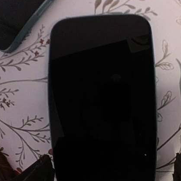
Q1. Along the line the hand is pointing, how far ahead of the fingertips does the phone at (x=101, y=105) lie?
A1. 1.7 centimeters.

